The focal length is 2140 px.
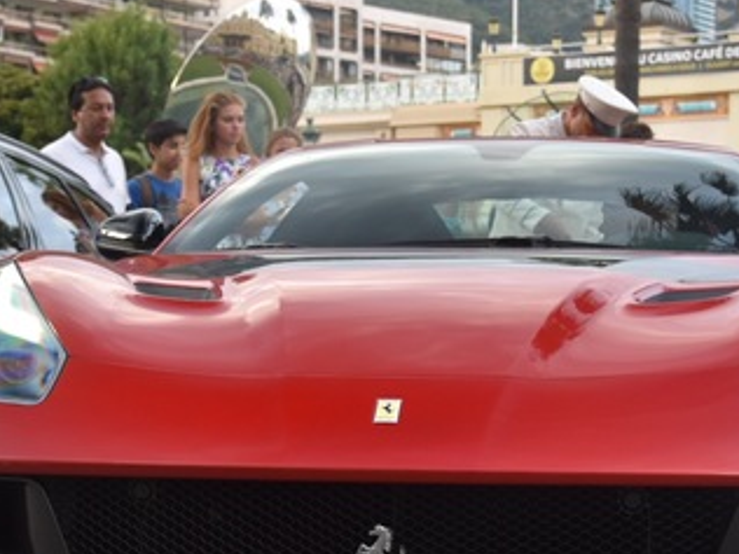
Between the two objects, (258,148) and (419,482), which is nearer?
(419,482)

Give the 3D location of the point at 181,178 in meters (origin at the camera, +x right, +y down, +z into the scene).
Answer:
(-0.98, -0.51, 11.16)

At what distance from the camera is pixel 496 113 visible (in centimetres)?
7688

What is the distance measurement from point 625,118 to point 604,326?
4915 mm

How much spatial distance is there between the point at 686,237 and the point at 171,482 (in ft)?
5.24

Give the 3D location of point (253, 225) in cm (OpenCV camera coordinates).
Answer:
(-27, -12, 503)

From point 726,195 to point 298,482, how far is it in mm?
1817

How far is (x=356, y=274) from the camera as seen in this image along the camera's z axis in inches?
166

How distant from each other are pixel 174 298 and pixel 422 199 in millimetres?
1047

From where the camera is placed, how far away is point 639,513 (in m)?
3.56

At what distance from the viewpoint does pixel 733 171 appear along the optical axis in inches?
205

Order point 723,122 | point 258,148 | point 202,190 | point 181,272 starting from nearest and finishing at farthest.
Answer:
point 181,272 → point 202,190 → point 258,148 → point 723,122

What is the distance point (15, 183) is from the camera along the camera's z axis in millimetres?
7715

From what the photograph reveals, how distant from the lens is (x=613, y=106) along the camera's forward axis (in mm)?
8491

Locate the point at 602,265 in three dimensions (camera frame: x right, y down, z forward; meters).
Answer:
(0.47, -0.02, 4.32)

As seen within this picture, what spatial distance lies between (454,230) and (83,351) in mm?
1249

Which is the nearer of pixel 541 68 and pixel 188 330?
pixel 188 330

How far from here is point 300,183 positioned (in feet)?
17.1

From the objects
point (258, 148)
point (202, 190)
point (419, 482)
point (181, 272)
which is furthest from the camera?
point (258, 148)

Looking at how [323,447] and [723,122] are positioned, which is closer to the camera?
[323,447]

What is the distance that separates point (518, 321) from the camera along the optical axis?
3.86 m

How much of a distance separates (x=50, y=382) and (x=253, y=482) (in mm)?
463

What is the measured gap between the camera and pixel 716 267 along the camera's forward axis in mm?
4345
